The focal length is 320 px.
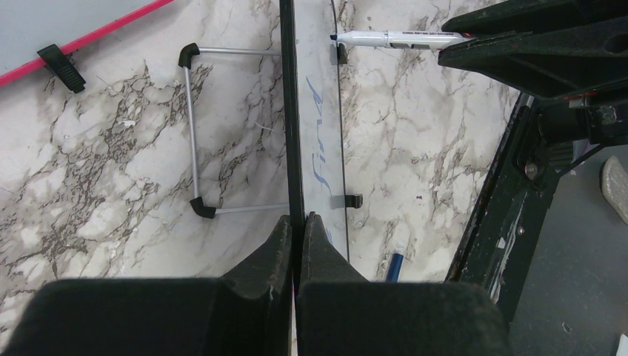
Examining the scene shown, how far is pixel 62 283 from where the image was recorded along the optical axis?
0.112 ft

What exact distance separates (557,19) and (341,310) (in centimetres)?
20.5

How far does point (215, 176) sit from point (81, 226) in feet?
0.369

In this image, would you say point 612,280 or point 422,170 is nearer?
point 422,170

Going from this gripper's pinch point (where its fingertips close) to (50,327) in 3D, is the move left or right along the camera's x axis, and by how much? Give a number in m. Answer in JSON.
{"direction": "left", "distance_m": 0.019}

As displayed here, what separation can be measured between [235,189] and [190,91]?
0.327 ft

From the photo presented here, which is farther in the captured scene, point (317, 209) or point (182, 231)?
point (182, 231)

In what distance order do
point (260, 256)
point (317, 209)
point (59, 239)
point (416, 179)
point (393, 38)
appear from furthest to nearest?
1. point (416, 179)
2. point (59, 239)
3. point (393, 38)
4. point (317, 209)
5. point (260, 256)

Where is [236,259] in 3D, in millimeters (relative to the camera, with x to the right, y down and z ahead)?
(-77, 75, 305)

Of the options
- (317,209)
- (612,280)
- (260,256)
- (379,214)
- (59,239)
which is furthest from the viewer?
(612,280)

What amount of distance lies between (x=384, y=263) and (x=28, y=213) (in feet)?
1.111

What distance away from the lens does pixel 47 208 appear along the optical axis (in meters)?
0.246

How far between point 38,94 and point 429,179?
0.408m

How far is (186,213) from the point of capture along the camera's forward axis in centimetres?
28.9

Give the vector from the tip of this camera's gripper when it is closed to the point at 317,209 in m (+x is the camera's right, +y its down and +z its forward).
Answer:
(0.007, -0.005, 0.013)

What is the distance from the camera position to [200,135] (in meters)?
0.299

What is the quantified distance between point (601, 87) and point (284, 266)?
0.204 metres

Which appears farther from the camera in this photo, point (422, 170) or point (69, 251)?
point (422, 170)

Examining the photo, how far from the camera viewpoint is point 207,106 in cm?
30.3

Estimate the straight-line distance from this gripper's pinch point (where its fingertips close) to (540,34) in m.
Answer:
0.151

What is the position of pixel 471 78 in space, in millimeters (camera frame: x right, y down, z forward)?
(227, -151, 469)

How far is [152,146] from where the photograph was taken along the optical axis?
0.281 m

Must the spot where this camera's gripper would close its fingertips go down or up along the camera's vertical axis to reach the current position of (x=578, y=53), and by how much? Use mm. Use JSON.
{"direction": "up", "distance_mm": 80}

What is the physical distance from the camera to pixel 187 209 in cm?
29.0

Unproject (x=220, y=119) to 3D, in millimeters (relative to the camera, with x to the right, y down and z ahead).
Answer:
(-93, -60, 308)

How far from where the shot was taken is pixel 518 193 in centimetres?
49.2

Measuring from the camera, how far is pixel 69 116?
25.6cm
